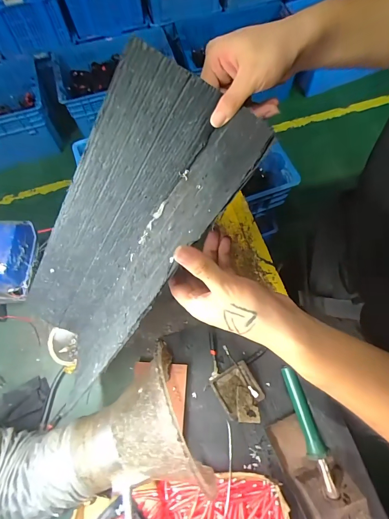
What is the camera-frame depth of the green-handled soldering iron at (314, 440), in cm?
45.2
